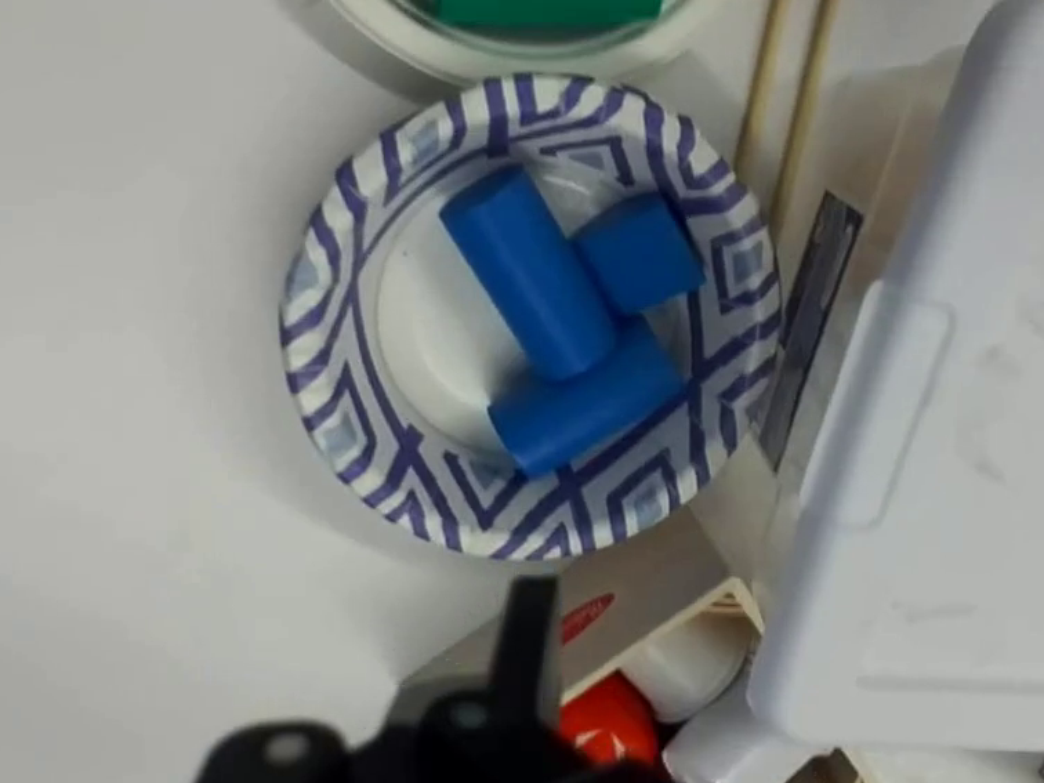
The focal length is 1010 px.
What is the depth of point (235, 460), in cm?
32.6
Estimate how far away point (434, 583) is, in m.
0.365
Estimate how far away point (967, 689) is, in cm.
29.6
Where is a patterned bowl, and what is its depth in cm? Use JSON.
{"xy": [323, 311], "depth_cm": 28.0}
